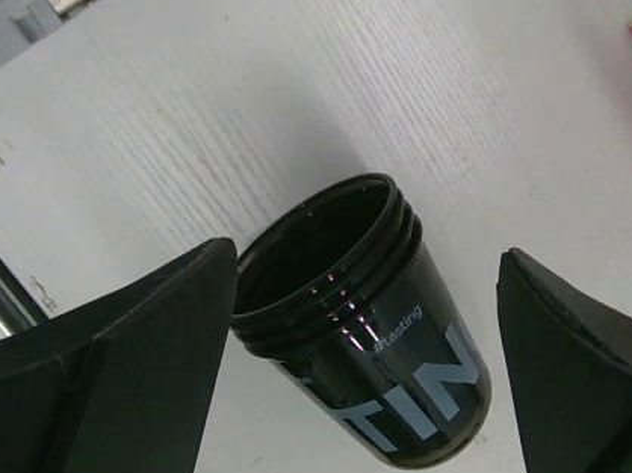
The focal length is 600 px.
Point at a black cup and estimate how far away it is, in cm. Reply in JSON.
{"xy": [345, 302], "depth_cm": 19.8}
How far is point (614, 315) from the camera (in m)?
0.099
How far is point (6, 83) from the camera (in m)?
0.267
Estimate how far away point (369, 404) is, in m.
0.213
